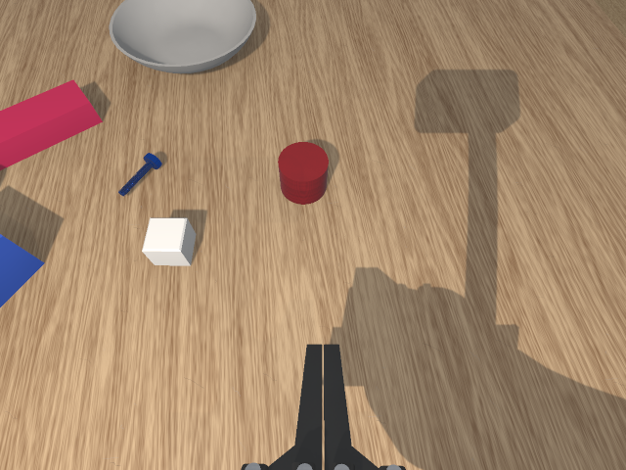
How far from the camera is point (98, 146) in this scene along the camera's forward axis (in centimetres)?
33.1

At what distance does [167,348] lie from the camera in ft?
0.82

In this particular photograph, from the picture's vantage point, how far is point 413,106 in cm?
36.0

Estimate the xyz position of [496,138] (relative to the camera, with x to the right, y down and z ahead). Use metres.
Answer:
(0.169, -0.089, 0.342)

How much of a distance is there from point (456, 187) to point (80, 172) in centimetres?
32.0

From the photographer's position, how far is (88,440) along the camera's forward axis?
0.22m

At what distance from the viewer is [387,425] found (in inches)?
9.05

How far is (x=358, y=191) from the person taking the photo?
312 mm

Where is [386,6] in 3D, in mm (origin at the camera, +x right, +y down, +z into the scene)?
(87, -269, 437)

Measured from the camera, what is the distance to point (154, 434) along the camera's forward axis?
0.741ft

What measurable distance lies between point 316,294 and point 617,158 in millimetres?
300

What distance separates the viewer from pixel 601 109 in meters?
0.36

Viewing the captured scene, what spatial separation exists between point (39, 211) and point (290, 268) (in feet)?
0.68

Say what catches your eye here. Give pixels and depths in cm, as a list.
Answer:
- bowl (182, 32): 40.2 cm
- cylinder (303, 172): 28.2 cm
- bolt (141, 172): 30.6 cm
- block (169, 241): 25.8 cm

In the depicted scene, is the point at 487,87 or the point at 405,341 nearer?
the point at 405,341

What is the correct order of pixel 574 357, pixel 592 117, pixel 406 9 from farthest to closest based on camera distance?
pixel 406 9 > pixel 592 117 > pixel 574 357

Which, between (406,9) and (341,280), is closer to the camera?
(341,280)

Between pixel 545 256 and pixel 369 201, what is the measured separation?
0.463ft
